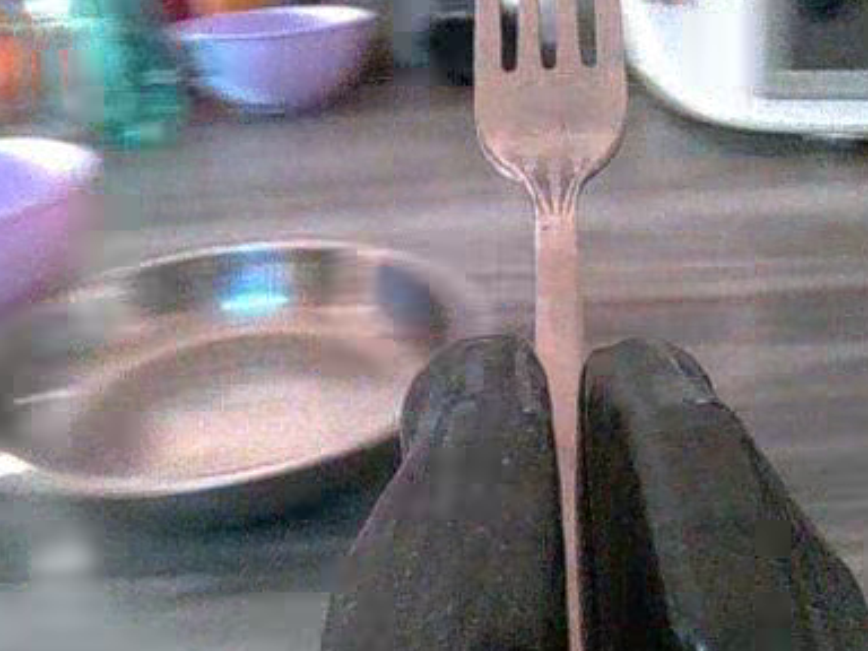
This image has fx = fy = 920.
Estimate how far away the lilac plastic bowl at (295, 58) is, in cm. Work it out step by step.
Real span ≈ 12.1 cm
Edges: (192, 64), (364, 54)
Span in the image = √((364 - 192)² + (64 - 54)²) = 172 px
Distance from the camera = focal length × real span / span in the image = 920 × 12.1 / 172 = 64.7 cm
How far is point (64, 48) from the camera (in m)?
0.54
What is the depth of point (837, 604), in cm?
6.2
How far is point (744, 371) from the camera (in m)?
0.31
